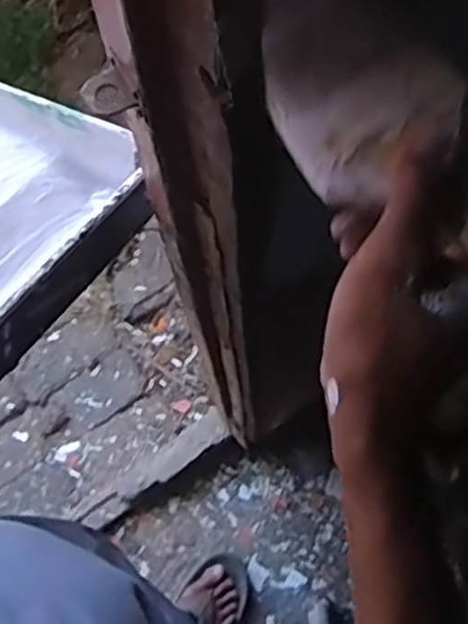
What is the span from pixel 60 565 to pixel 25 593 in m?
0.040

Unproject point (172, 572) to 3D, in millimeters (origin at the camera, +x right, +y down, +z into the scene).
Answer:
(-101, 442, 1378)

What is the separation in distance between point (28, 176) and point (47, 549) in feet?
1.108

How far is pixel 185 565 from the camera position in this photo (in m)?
1.374

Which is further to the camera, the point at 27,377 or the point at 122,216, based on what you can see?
the point at 27,377

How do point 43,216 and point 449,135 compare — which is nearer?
point 449,135

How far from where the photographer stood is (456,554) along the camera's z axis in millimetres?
1303

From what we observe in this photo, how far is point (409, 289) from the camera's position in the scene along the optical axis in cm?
24.0

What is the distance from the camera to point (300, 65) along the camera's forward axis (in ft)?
0.922

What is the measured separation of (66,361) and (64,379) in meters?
0.037

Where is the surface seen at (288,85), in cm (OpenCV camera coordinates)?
(2.2, -9.4, 28.5)

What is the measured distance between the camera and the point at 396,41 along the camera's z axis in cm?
27.3

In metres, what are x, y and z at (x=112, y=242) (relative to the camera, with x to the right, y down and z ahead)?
(-0.098, -0.060, 0.596)

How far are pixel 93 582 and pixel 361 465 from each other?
23.3cm

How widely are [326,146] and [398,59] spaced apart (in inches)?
1.83

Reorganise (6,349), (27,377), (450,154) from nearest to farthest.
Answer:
1. (450,154)
2. (6,349)
3. (27,377)

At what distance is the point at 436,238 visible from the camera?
9.56 inches

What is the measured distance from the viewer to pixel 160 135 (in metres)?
0.402

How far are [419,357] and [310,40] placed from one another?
13.5 centimetres

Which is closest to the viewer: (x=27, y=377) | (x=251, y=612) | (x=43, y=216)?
(x=43, y=216)

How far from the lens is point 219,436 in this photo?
1.376 meters

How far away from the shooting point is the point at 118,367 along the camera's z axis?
1568 millimetres

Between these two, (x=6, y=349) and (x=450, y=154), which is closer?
(x=450, y=154)
